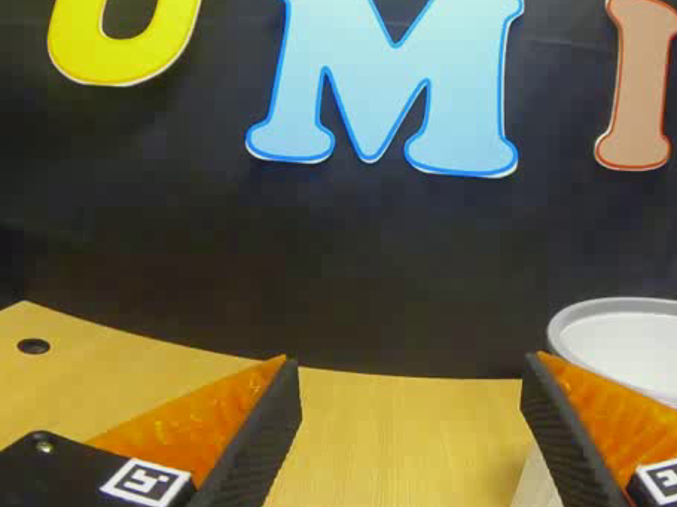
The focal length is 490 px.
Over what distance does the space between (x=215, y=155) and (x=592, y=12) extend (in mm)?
514

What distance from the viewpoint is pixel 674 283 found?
0.540m

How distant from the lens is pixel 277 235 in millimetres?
560

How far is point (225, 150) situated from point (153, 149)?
0.322ft

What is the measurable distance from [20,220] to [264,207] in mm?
400

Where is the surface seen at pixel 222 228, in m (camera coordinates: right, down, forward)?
(-0.141, -0.030, 0.566)

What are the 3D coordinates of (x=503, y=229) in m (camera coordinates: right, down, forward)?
(0.193, -0.028, 0.536)

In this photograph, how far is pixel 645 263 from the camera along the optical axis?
0.537m

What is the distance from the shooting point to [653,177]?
504mm

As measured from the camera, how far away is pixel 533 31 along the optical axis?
47.0 centimetres

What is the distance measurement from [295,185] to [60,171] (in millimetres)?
344

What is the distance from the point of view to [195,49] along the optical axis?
0.515 metres

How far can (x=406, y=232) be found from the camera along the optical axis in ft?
1.788

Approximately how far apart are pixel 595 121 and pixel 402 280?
323mm

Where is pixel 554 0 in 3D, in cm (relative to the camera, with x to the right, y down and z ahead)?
(25.9, -34.2, 45.5)

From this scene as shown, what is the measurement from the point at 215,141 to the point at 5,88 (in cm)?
38.2

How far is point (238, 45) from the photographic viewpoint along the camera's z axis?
508 mm

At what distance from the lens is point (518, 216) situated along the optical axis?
0.530m
